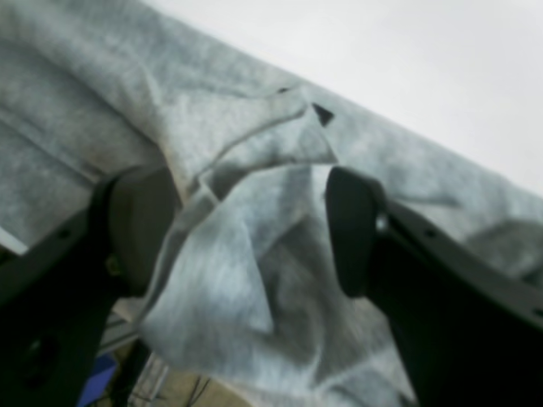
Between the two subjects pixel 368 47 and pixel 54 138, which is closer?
pixel 54 138

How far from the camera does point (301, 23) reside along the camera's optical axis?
0.194 meters

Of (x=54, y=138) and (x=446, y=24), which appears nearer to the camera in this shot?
(x=54, y=138)

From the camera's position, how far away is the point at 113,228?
0.252ft

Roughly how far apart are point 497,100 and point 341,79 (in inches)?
3.46

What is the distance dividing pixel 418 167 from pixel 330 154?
44 millimetres

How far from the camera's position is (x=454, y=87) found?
18.7cm

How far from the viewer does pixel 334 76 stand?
18.8 cm

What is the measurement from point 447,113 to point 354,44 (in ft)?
0.222

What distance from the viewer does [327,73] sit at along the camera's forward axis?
7.41 inches

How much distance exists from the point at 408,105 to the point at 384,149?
0.043m

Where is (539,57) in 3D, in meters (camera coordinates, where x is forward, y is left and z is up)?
(0.191, -0.155, 0.085)

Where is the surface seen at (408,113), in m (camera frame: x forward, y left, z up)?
(0.184, -0.078, 0.052)

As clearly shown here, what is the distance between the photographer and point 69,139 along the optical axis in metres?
0.136

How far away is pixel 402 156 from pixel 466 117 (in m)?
0.055

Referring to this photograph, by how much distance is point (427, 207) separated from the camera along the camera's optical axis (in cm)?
15.7

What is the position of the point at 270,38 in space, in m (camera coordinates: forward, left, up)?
(0.192, 0.001, 0.102)

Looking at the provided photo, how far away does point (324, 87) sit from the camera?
0.182 m

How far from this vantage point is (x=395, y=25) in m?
0.195

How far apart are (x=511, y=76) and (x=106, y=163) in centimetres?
22.6
